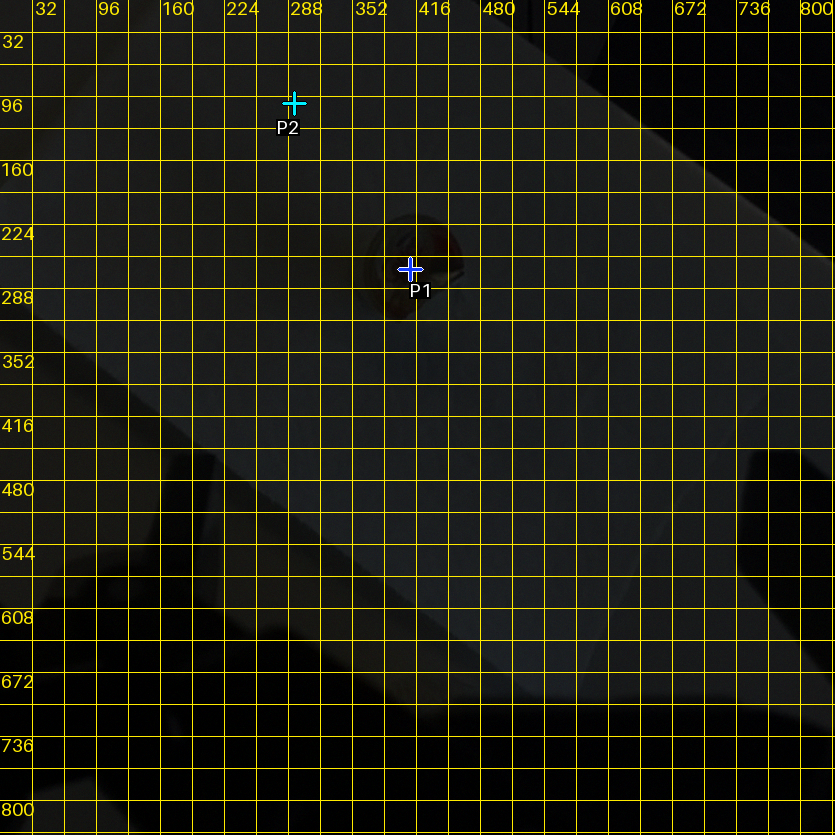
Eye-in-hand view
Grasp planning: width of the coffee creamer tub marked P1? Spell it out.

Thirty-six millimetres.

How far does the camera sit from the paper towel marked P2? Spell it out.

Three hundred twenty-four millimetres.

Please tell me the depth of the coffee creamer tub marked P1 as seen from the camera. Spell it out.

Three hundred sixteen millimetres.

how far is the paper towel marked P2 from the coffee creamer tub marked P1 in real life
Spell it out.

Sixty-eight millimetres.

